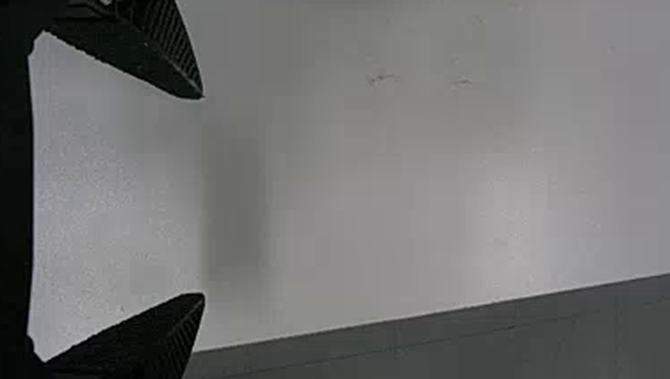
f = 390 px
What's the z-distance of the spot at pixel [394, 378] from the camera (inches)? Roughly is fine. 43 inches
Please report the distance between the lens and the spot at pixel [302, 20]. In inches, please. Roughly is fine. 8 inches
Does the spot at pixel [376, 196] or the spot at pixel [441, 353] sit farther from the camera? the spot at pixel [441, 353]
